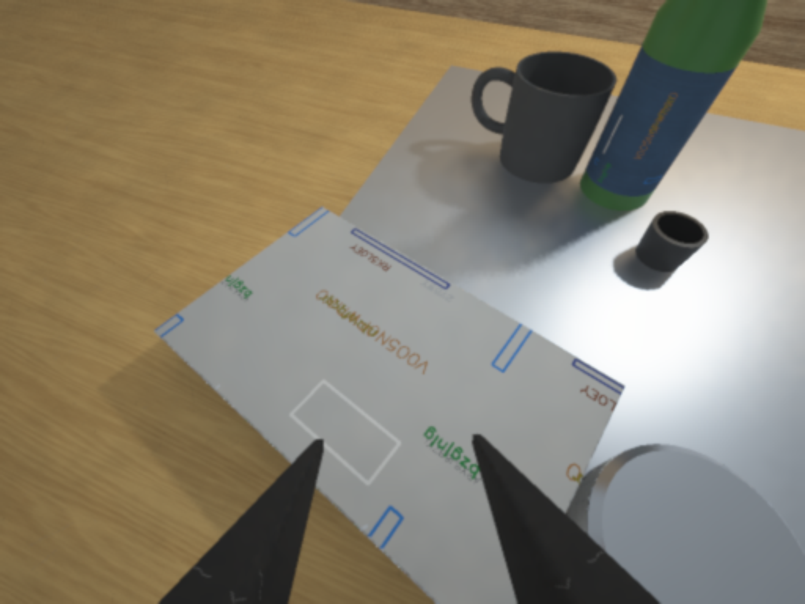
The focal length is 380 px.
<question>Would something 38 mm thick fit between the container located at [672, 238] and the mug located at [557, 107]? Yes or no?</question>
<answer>Yes</answer>
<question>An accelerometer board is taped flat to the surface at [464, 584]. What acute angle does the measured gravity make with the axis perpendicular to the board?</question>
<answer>0 degrees</answer>
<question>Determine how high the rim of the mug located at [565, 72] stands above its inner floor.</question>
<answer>72 mm</answer>
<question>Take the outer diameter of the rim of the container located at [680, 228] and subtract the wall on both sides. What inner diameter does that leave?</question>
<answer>30 mm</answer>
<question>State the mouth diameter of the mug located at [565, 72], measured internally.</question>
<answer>70 mm</answer>
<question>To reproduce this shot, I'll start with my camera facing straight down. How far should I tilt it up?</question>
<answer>35 degrees</answer>
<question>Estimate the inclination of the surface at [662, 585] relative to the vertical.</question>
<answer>90 degrees</answer>
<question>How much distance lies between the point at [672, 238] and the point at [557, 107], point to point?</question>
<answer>129 mm</answer>
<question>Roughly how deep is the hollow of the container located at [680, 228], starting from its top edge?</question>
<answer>26 mm</answer>
